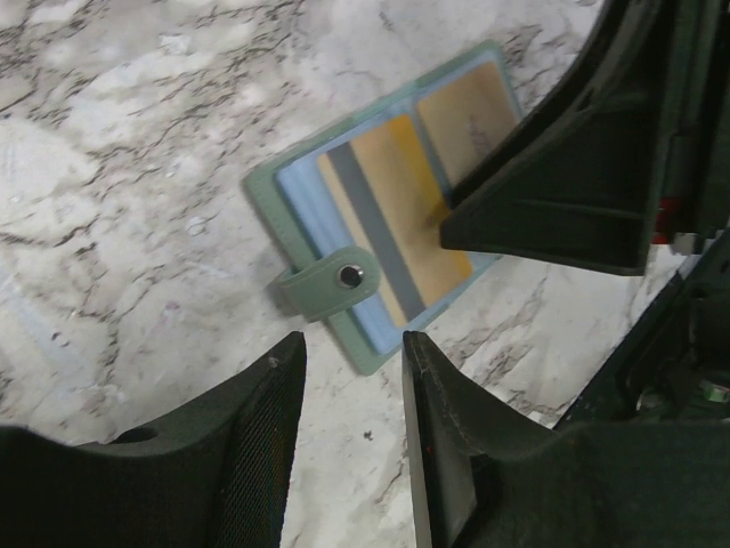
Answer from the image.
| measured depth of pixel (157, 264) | 186 mm |
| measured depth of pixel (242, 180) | 202 mm |
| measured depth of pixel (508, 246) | 204 mm |
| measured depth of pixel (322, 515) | 223 mm |
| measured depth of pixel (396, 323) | 227 mm |
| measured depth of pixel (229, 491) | 72 mm |
